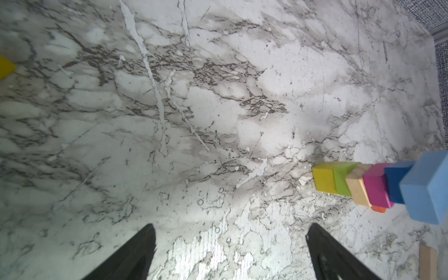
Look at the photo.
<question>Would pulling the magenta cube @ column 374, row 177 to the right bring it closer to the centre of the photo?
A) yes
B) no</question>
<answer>B</answer>
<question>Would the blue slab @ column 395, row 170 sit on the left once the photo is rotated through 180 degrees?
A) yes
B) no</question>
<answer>A</answer>
